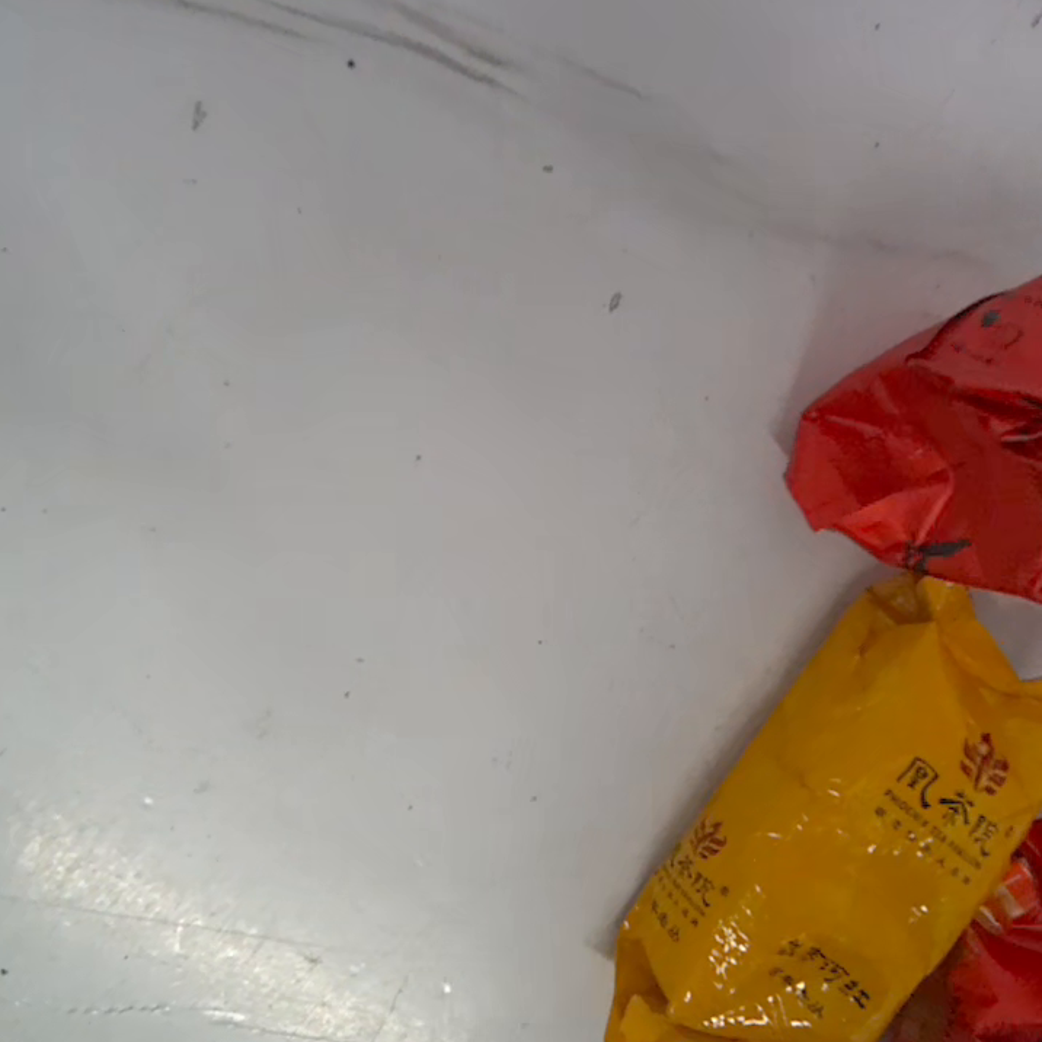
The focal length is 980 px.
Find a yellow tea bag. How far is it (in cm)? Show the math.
Location: (843, 856)
Opposite edges: (729, 774), (953, 941)
Apparent size = √((953 − 729)² + (941 − 774)²) = 279 px
True size ≈ 5.5 cm
Distance = focal length × true size / apparent size = 980 × 5.5 / 279 = 19.3 cm
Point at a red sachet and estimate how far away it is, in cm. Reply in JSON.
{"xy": [999, 456], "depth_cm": 16.8}
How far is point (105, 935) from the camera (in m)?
0.176
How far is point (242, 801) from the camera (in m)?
0.178
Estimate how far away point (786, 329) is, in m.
0.189
